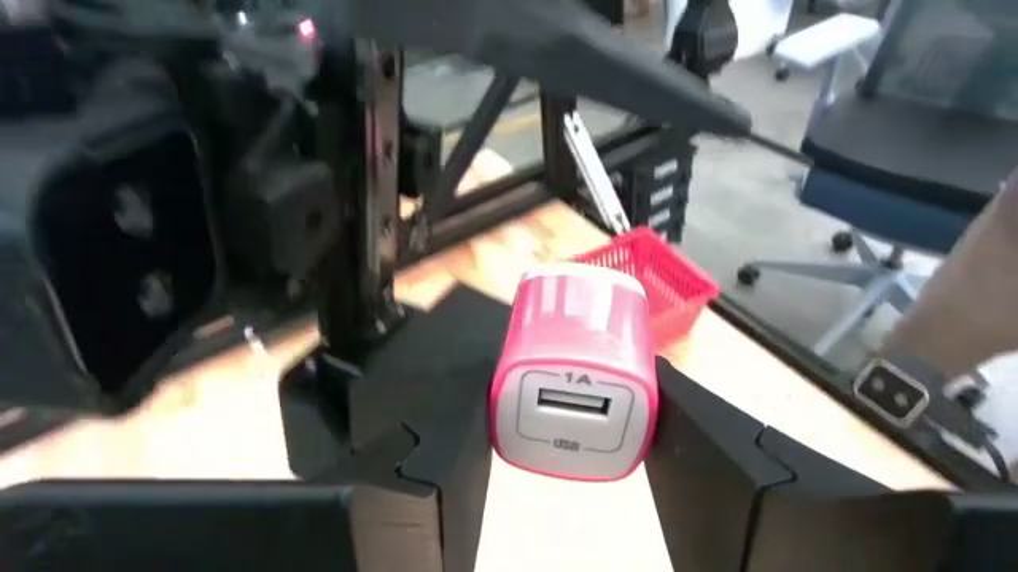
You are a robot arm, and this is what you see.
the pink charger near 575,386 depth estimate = 3.6 in
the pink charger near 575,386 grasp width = 1.1 in
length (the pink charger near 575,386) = 1.8 in
